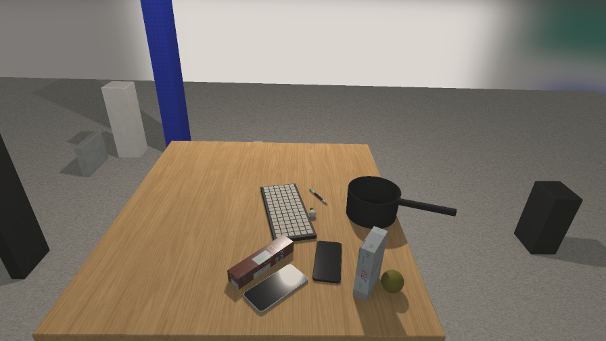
Query: Tell me the distance from the viewpoint to the box at (260, 261). (Unit: cm) Number only.
Result: 93
Query: Need depth of the ball at (392, 281) from the camera. (Unit: cm) Number only.
Result: 87
Query: The phone at (274, 288) is how far from the camera in cm? Number only.
Result: 89
Query: What's the z-distance of the spot at (312, 183) from the camera in cm? Number only.
Result: 135
Query: Checking: how far is the phone at (274, 288) from the box at (260, 261) in cm? Number only.
Result: 8
Query: What depth would a depth sensor at the camera report for the spot at (354, 201) in cm? Number only.
Result: 111
Query: Please determine whether the spot at (452, 333) is closer to the camera than the spot at (282, 220).
Result: No.
